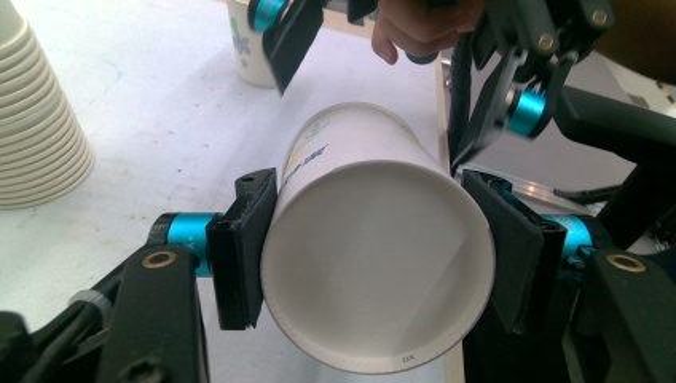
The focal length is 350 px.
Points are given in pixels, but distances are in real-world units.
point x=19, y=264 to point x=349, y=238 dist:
0.218 m
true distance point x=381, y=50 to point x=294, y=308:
0.192 m
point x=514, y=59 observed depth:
0.123 m
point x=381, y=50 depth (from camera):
0.224 m
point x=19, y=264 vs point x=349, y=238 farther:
point x=19, y=264
